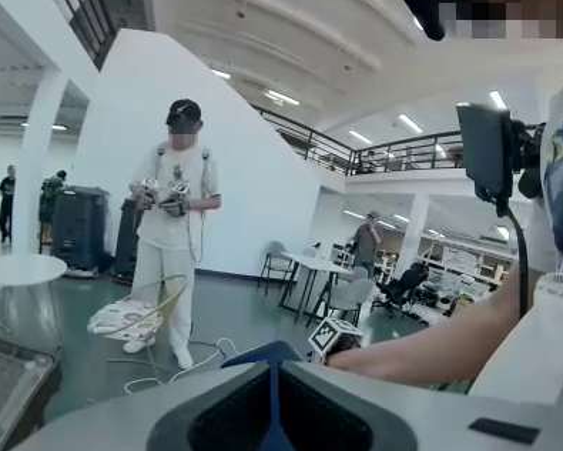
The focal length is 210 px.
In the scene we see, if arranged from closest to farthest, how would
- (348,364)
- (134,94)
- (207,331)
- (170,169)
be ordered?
(348,364)
(170,169)
(207,331)
(134,94)

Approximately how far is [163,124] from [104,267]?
2.257 meters

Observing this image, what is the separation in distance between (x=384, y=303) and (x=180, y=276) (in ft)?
12.347

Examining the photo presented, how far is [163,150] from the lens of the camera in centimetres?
126.2

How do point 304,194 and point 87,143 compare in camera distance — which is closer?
point 87,143

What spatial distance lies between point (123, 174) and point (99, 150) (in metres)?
0.548

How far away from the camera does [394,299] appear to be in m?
3.359

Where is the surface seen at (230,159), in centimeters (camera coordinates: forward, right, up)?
(340.7, -81.7, 108.4)

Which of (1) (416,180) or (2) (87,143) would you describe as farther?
(1) (416,180)

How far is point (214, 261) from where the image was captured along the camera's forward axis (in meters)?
3.495

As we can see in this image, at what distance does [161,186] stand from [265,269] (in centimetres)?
281.8

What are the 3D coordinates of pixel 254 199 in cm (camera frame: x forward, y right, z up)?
(364.8, -45.6, 45.3)

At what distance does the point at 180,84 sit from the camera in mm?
2958

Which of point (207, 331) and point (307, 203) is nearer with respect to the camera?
point (207, 331)

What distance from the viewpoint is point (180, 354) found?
4.248 feet

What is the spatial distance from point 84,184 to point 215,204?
2774mm

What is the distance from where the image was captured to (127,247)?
227.3 centimetres

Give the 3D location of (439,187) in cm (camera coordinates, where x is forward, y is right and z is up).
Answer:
(365.0, 301.5, 80.0)

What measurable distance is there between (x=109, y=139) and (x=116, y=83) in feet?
3.036

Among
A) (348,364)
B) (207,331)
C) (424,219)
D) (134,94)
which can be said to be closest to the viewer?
(348,364)

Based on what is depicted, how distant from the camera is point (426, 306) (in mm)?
3480

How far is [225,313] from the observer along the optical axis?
228.8cm

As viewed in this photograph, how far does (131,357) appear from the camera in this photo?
3.844ft
